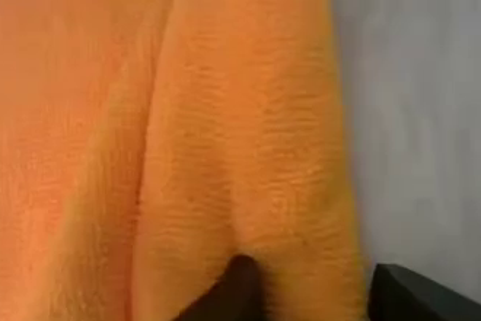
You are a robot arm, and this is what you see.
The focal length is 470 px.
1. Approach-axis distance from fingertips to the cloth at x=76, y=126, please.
Estimated 27 mm.
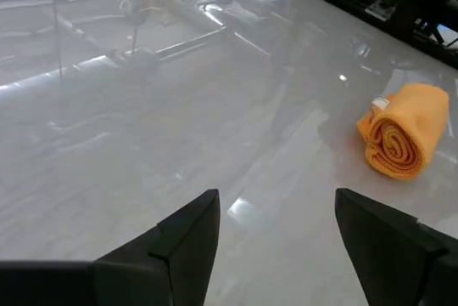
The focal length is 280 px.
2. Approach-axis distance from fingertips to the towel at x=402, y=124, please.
Estimated 126 mm.
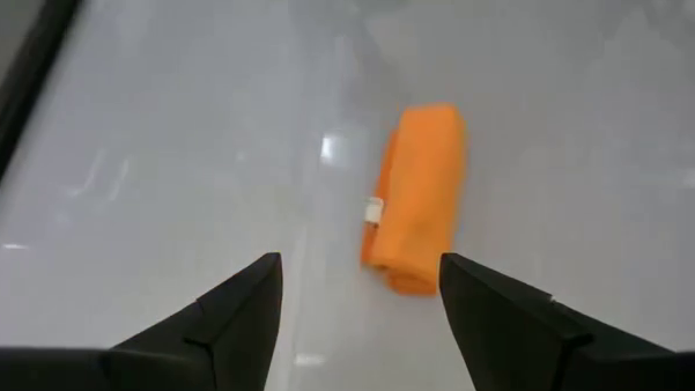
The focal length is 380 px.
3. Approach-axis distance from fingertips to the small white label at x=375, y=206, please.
Estimated 180 mm.
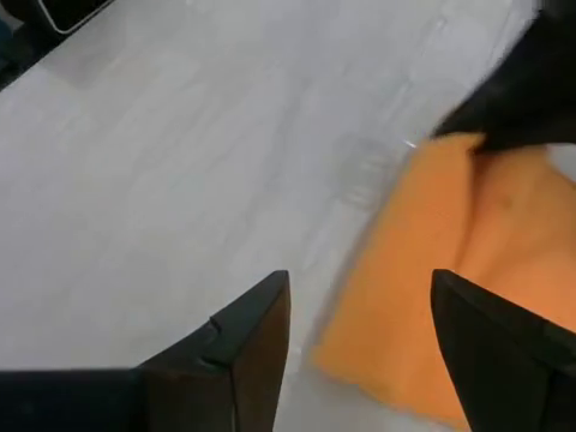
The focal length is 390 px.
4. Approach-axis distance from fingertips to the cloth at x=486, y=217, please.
Estimated 98 mm.
